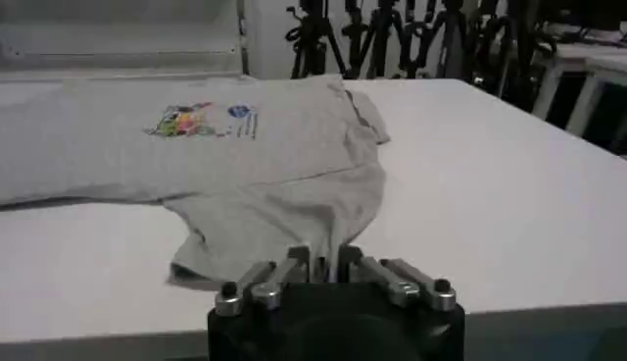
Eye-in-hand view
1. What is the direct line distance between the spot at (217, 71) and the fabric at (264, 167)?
~34.0 in
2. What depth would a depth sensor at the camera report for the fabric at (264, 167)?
I'd estimate 13.7 in.
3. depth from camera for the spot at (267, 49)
About 58.2 in from the camera.
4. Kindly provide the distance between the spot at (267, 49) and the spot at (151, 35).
~18.9 in
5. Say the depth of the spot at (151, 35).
Roughly 49.5 in from the viewpoint.
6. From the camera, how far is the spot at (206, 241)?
The camera is 9.5 in from the spot at (206, 241).
